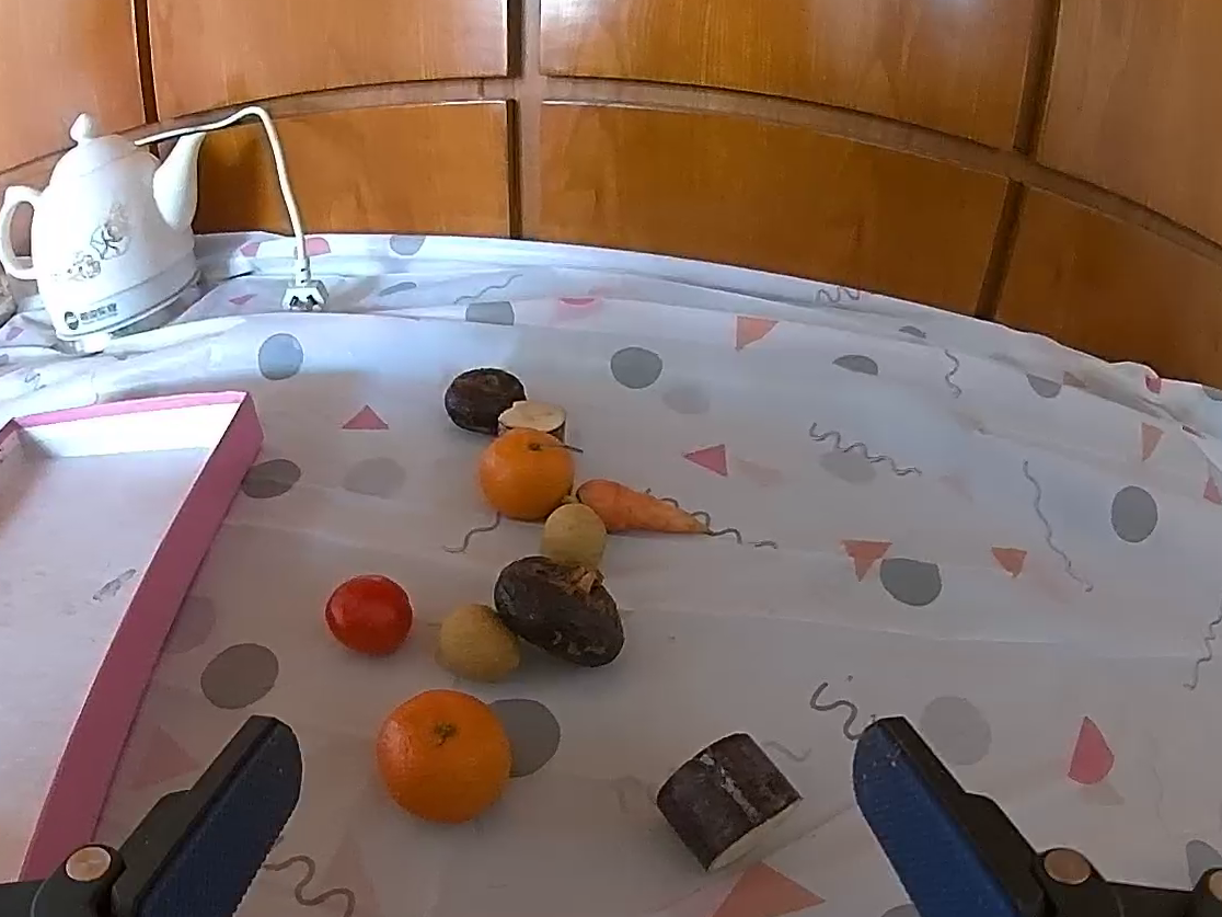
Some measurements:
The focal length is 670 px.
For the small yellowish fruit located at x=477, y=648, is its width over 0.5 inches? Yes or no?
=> yes
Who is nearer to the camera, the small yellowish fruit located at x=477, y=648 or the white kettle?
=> the small yellowish fruit
